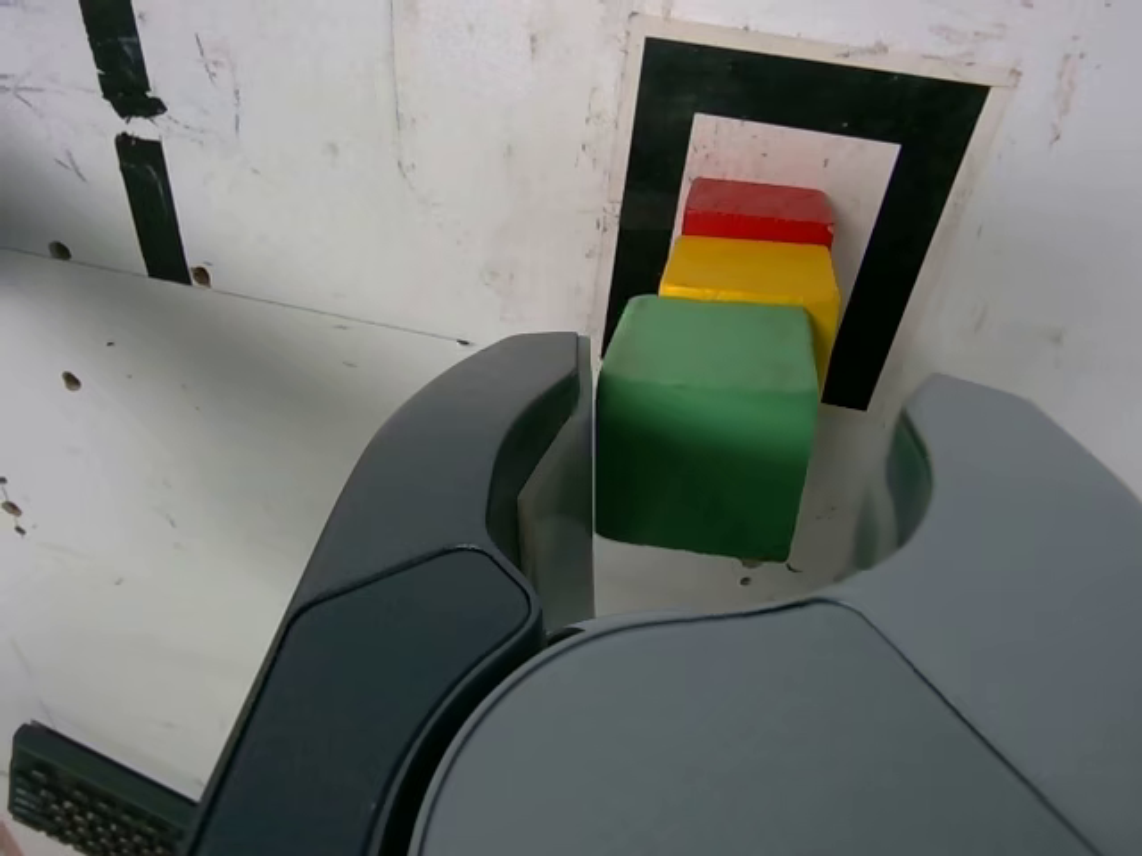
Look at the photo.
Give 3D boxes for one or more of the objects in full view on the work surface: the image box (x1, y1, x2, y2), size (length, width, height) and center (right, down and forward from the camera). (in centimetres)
- red block: [682, 178, 833, 248]; [3.9, 0.9, 4.0]; [5.4, -6.4, 20.1] cm

